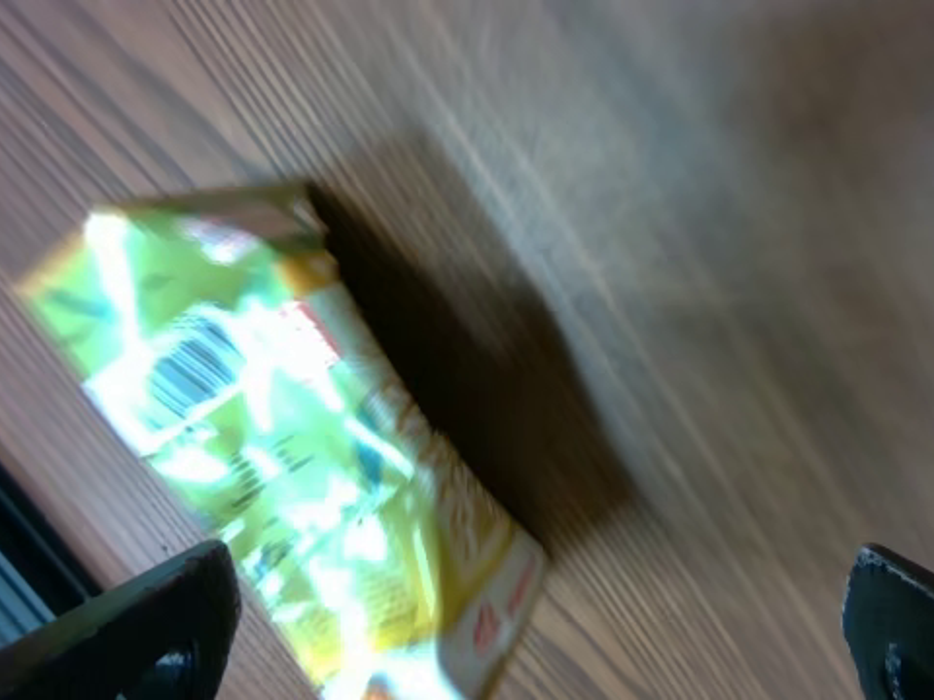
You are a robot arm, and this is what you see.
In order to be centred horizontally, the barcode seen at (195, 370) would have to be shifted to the right.
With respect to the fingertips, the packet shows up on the left side of the frame.
